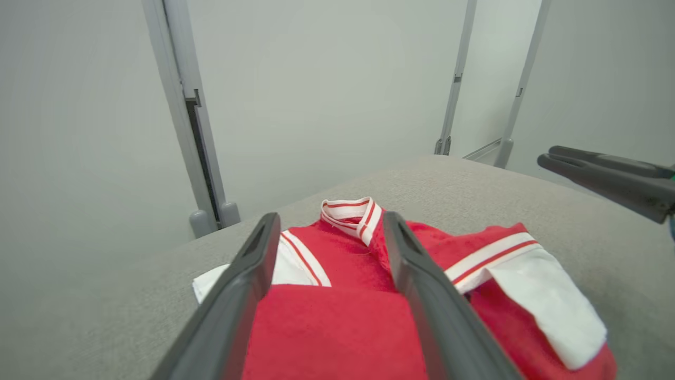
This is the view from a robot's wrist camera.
Pick the farther one: point (x=393, y=238) or point (x=441, y=28).
a. point (x=441, y=28) b. point (x=393, y=238)
=> a
depth of point (x=468, y=248)
a. 5 inches b. 9 inches
=> b
Checking: how far is point (x=148, y=51) from my camera right now?
a. 36 inches b. 18 inches c. 4 inches d. 8 inches
=> b
Tell me the distance between point (x=468, y=248) and point (x=414, y=266).
a. 7 inches b. 14 inches
=> a
From this vantage point, how far off is point (x=414, y=266)?
a. 3 inches b. 18 inches c. 6 inches d. 10 inches
=> a
Point (x=393, y=238) from point (x=154, y=204), distance?
a. 107 inches b. 40 inches c. 65 inches d. 24 inches
=> d
What's the depth to point (x=154, y=204)?
a. 22 inches b. 10 inches c. 47 inches
=> a
